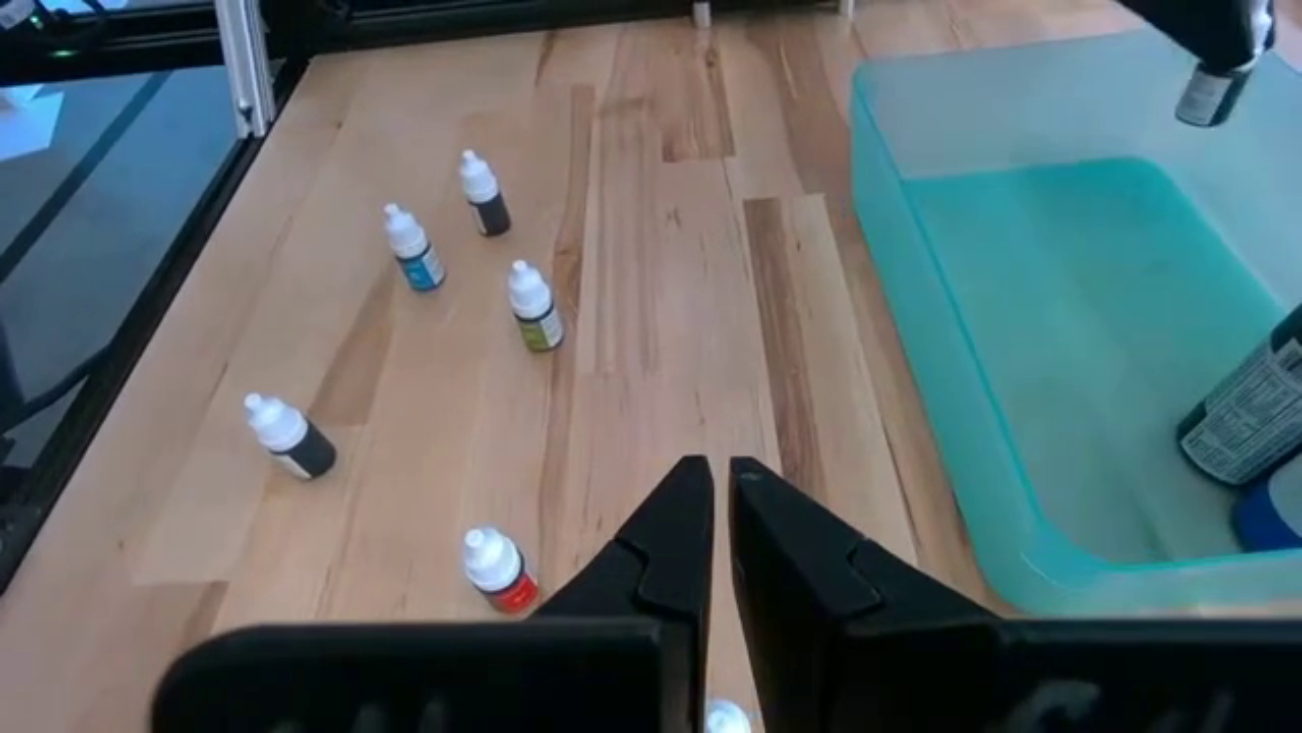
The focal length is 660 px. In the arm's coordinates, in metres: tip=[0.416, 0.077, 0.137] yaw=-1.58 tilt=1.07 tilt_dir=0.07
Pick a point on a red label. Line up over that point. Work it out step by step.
Red label: at (513, 599)
Spot straight below the gripper: (752, 703)
Gap right in the picture ≈ -0.079 m
Gap up in the picture ≈ 0.031 m
Picture right, in the arm's axes = (cos(yaw), sin(yaw)) = (cos(-1.58), sin(-1.58)) = (-0.009, -1.000)
Picture up, in the arm's axes = (-sin(yaw), cos(yaw)) = (1.000, -0.009)
Move = gap right × picture right + gap up × picture up = -0.079 × (-0.009, -1.000) + 0.031 × (1.000, -0.009) = (0.032, 0.079) m
Target = tip + move = (0.416, 0.077) + (0.032, 0.079) = (0.448, 0.156) m
Length of the move = √(0.032² + 0.079²) = 0.085 m
Lined up to begin with (within 0.02 m)? 0.085 ≥ 0.02, so no
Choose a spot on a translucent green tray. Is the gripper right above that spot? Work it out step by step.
Translucent green tray: at (1087, 255)
Spot straight below the gripper: (752, 703)
Gap right in the picture ≈ 0.179 m
Gap up in the picture ≈ 0.195 m
Picture right, in the arm's axes = (cos(yaw), sin(yaw)) = (cos(-1.58), sin(-1.58)) = (-0.009, -1.000)
Picture up, in the arm's axes = (-sin(yaw), cos(yaw)) = (1.000, -0.009)
Move = gap right × picture right + gap up × picture up = 0.179 × (-0.009, -1.000) + 0.195 × (1.000, -0.009) = (0.193, -0.181) m
Target = tip + move = (0.416, 0.077) + (0.193, -0.181) = (0.609, -0.104) m
Length of the move = √(0.193² + (-0.181)²) = 0.265 m
Lined up (within 0.02 m)? 0.265 ≥ 0.02, so no
